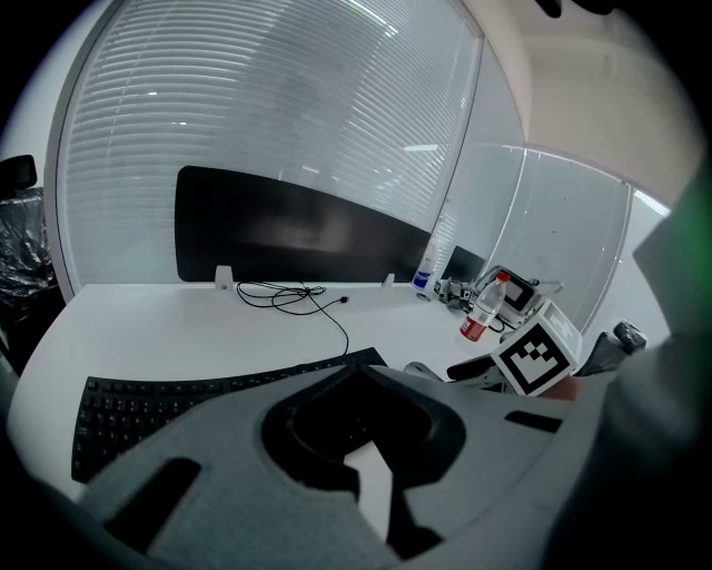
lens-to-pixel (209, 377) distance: 16.3 centimetres.
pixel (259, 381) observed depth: 17.2 centimetres.
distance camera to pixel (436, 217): 68.4 centimetres.
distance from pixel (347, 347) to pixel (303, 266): 23.8 centimetres.
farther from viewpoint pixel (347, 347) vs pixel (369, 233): Pixel (369, 233).
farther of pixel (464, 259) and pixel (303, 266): Pixel (464, 259).
